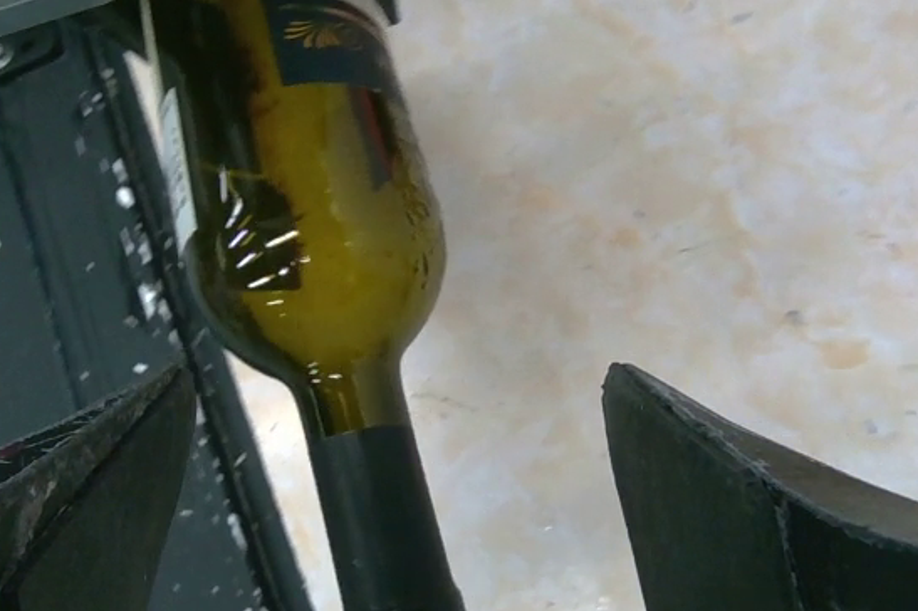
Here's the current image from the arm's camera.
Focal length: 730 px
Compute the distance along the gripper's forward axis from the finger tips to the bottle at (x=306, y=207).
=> 0.052 m in the pointing direction.
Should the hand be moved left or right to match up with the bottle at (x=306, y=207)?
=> Looks like left.
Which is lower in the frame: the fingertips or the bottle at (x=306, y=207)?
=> The fingertips are lower in the frame.
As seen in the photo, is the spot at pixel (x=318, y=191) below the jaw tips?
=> No.
